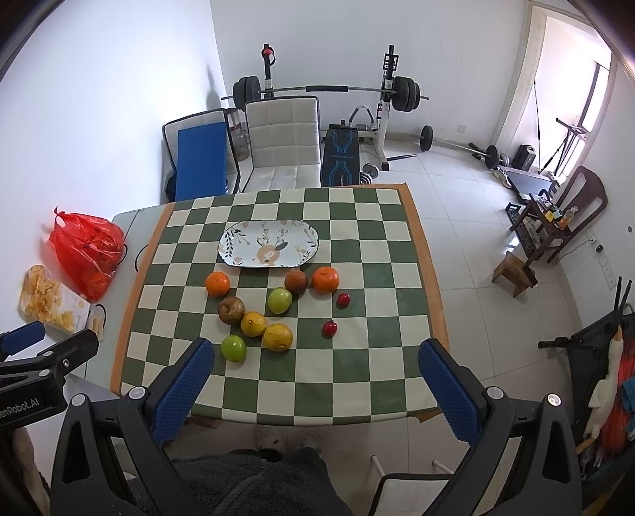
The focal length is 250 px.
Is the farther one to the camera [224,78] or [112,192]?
[224,78]

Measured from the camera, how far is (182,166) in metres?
1.137

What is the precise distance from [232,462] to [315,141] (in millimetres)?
1395

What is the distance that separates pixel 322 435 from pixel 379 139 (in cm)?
235.2

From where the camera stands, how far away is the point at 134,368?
46.7 centimetres

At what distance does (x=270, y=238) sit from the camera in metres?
0.680

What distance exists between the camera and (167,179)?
1.223m

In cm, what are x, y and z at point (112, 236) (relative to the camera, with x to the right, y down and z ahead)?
(-70.2, -8.4, 62.2)

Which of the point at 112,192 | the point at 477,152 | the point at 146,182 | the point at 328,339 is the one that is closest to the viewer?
the point at 328,339

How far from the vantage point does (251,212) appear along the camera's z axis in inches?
29.58

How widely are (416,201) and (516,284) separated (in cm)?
101.0

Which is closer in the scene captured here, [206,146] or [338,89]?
[206,146]

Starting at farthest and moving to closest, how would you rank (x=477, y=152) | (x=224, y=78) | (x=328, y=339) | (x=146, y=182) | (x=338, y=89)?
(x=477, y=152), (x=224, y=78), (x=338, y=89), (x=146, y=182), (x=328, y=339)

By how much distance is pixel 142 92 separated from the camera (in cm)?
80.7

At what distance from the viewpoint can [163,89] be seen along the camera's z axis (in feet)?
3.199

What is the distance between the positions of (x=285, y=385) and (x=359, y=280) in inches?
12.26

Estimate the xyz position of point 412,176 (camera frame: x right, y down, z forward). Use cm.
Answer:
(85.4, -74.3, 201.7)

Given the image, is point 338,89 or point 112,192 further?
point 338,89

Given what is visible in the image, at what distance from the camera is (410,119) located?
2.172 meters

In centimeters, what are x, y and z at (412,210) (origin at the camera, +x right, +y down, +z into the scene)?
(30.9, -15.6, 74.7)

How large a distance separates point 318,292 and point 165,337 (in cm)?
41.9

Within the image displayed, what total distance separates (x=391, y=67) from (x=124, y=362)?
2.384 meters

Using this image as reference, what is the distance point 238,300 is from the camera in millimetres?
536
